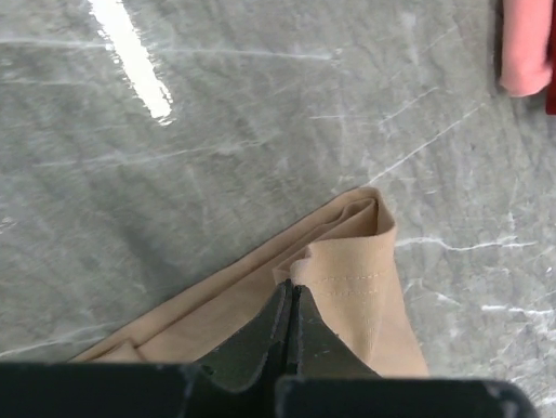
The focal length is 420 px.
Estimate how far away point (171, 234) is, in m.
0.167
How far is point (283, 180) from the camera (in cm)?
18.3
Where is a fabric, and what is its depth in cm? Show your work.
Position in the image: (528, 0)
Edge pixels: (503, 38), (548, 39)
Size in pixels = sqrt((548 - 503)^2 + (39 - 38)^2) = 45 px
True size ≈ 2.0 cm
Distance from the camera = focal length * true size / size in pixels = 420 * 2.0 / 45 = 18.7 cm
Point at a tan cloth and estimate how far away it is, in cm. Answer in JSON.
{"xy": [336, 251], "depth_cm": 18.2}
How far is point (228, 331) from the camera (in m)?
0.188
